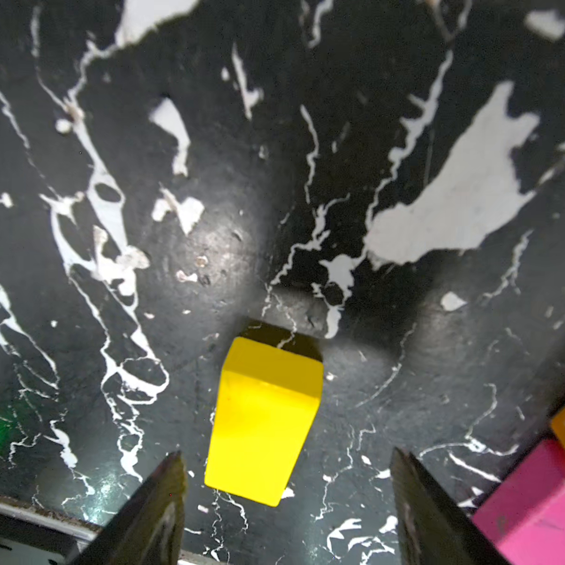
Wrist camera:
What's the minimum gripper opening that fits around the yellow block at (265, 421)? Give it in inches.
1.1
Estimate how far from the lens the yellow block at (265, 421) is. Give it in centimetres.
9.8
